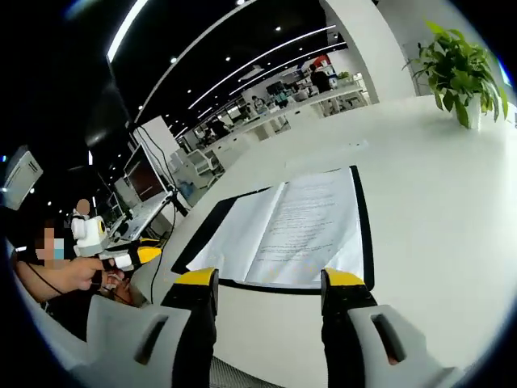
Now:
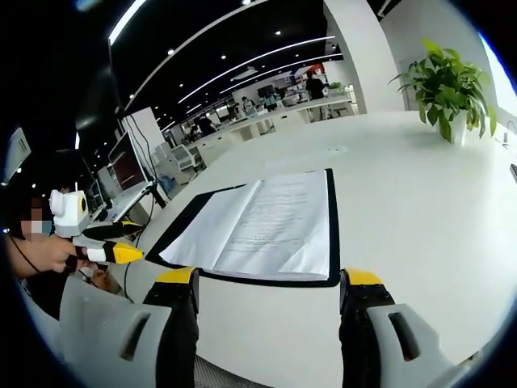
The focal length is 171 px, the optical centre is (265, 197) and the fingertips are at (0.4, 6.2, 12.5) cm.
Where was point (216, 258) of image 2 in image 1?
[248, 268]
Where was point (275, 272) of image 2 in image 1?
[310, 281]
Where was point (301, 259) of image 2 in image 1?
[336, 267]
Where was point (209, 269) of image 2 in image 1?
[241, 280]
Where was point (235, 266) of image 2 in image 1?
[268, 276]
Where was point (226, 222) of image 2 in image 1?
[254, 230]
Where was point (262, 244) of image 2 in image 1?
[294, 252]
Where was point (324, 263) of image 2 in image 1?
[359, 269]
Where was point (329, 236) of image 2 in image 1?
[361, 240]
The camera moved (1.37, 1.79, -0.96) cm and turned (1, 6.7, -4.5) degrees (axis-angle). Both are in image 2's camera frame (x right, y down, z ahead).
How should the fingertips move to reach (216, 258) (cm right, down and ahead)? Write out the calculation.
In image 1: (248, 268)
Lens distortion: small
Without the rotation = (248, 268) rotated by (-1, -6.7, 4.5) degrees = (221, 271)
Parallax in y = 271 - 258 = 13 px
Pixels from centre = 271 - 197 = 74 px
Depth = (focal length * move down - pixels from centre * move ahead) / parallax = (171 * 1.79 - 74 * (-0.96)) / 13 = (306.09 - (-71.04)) / 13 = 377.13 / 13 = 29.0 cm
Right of the camera ~ -8.9 cm
Down from the camera ~ 11.1 cm
From the fingertips = (right, down, depth) - fingertips = (-8.9, 11.1, 29.0) - (0.4, 6.2, 12.5) = (-9.3, 4.9, 16.5) cm
Between the fingers? no
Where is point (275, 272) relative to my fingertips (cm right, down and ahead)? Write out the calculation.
In image 1: (310, 281)
Lens distortion: too large to triangulate
Estimated depth ~ 21.7 cm
Right of the camera ~ 1.3 cm
Down from the camera ~ 10.3 cm
From the fingertips = (right, down, depth) - fingertips = (1.3, 10.3, 21.7) - (0.4, 6.2, 12.5) = (0.9, 4.1, 9.2) cm
Between the fingers? no
